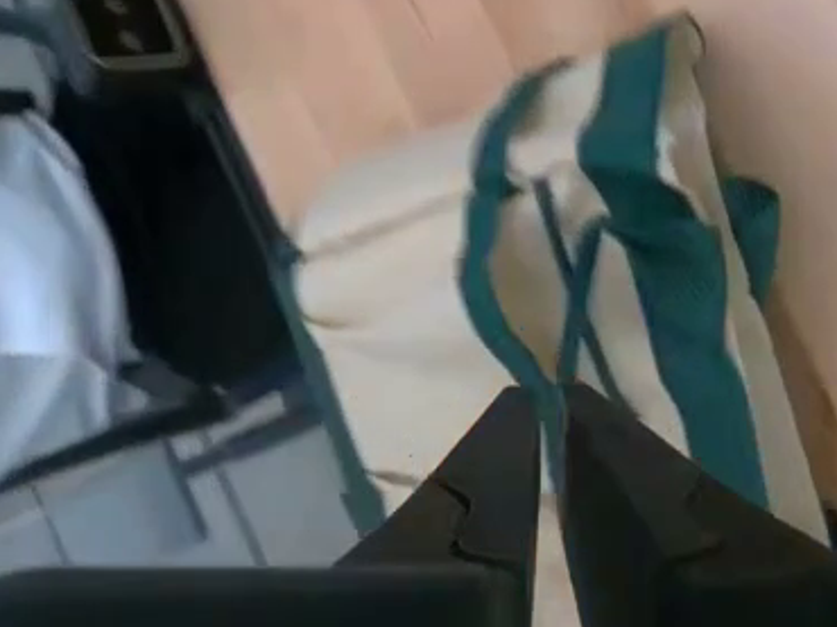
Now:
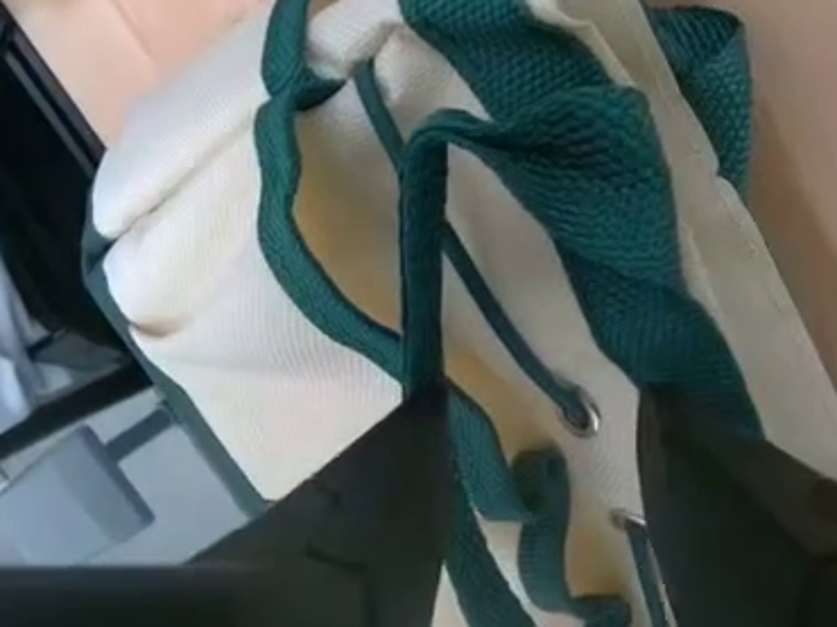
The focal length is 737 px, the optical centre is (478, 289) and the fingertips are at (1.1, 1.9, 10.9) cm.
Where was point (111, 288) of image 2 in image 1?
[298, 289]
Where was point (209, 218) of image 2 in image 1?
[401, 255]
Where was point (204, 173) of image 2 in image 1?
[406, 226]
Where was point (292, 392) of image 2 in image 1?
[421, 386]
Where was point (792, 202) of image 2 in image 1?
[783, 316]
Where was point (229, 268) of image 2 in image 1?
[407, 291]
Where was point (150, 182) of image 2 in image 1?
[354, 224]
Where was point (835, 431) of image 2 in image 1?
[799, 471]
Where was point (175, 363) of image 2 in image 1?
[336, 349]
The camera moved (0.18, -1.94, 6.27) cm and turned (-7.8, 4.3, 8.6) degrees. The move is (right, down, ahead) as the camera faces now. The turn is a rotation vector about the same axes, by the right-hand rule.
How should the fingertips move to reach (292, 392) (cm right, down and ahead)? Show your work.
In image 1: (421, 386)
Lens distortion: small
Without the rotation = (421, 386) rotated by (7.8, -4.3, -8.6) degrees = (374, 297)
Disparity in y = 297 - 392 = -95 px
Pixels from centre = 297 - 289 = 8 px
Depth = (focal length · move down - pixels from centre · move ahead) / disparity = (737 · (-1.94) - 8 · 6.27) / (-95) = (-1429.78 - 50.16) / (-95) = -1479.94 / (-95) = 15.6 cm
Right of the camera = (x - centre x) · depth / focal length = (292 - 478) · 15.6 / 737 = -3.9 cm
Down from the camera = (y - centre y) · depth / focal length = (392 - 289) · 15.6 / 737 = 2.2 cm
Offset = (right, down, depth) - fingertips = (-3.9, 2.2, 15.6) - (1.1, 1.9, 10.9) = (-5.0, 0.3, 4.7) cm
Would the fingertips close on that exact spot? no
